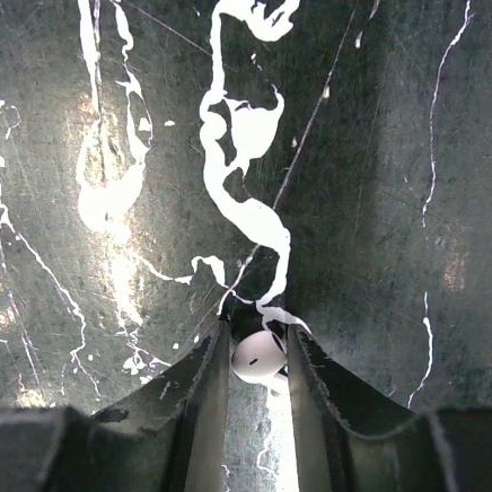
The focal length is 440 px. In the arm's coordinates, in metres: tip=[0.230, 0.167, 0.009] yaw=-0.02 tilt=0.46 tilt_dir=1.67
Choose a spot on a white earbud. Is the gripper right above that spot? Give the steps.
White earbud: at (258, 358)
Going straight down, the gripper lands at: (256, 333)
Error right in the picture ≈ 0.001 m
Error up in the picture ≈ -0.008 m
Picture right, in the arm's axes = (cos(yaw), sin(yaw)) = (cos(-0.02), sin(-0.02)) = (1.000, -0.020)
Picture up, in the arm's axes = (-sin(yaw), cos(yaw)) = (0.020, 1.000)
Move = error right × picture right + error up × picture up = 0.001 × (1.000, -0.020) + (-0.008) × (0.020, 1.000) = (0.001, -0.008) m
Target = tip + move = (0.230, 0.167) + (0.001, -0.008) = (0.231, 0.159) m
Length of the move = √(0.001² + (-0.008)²) = 0.008 m
Lined up (within 0.02 m)? 0.008 < 0.02, so yes
